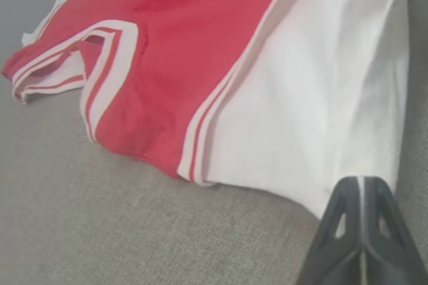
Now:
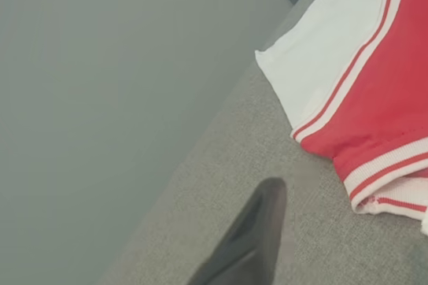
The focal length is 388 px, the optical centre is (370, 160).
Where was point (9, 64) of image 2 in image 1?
out of view
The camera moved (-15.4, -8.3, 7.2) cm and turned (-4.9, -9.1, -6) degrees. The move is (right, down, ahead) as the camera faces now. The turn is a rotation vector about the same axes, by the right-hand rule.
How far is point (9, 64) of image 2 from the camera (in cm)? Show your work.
Match in image 1: out of view, so can't triangulate
Depth by eye ≈ 39.1 cm
